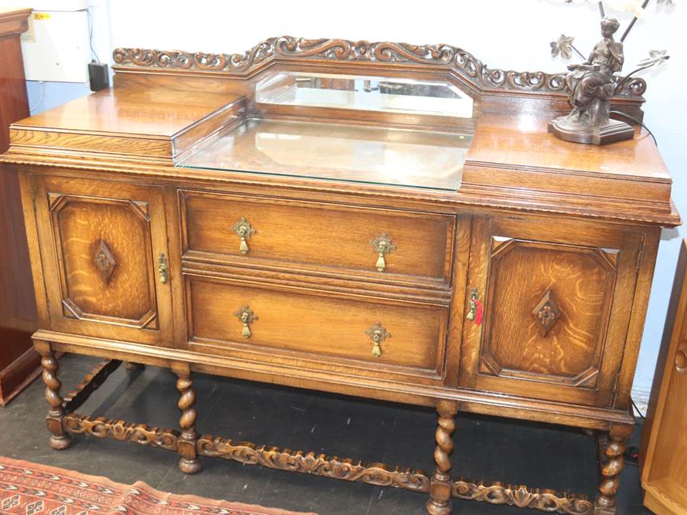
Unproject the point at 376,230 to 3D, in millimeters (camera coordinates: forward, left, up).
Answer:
(1957, -85, 69)

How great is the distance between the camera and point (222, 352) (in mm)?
2211

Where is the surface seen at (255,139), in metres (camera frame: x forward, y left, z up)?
(2.24, 0.26, 0.35)

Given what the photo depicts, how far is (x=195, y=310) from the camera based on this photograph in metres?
2.19

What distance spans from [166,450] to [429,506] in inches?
34.2

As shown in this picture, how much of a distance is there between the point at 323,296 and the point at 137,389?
1.10 meters

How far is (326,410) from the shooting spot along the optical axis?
8.88 feet

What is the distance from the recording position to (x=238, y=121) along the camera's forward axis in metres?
2.39

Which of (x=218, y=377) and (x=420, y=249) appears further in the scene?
(x=218, y=377)

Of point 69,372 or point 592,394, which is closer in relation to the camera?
point 592,394

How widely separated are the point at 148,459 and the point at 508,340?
1.23 metres

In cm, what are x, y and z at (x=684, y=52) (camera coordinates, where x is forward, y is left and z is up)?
(226, -101, 61)

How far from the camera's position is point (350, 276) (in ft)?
6.59

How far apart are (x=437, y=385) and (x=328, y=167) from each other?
0.66 meters

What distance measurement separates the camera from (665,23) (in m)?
2.24

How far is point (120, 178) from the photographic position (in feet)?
6.74

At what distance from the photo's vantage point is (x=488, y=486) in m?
2.16

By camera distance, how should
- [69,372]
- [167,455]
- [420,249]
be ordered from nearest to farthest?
1. [420,249]
2. [167,455]
3. [69,372]

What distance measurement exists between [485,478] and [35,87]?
208cm

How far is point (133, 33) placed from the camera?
261cm

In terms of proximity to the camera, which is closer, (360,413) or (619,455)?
(619,455)

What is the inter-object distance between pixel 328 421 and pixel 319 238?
2.93ft

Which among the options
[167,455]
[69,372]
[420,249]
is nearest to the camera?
[420,249]
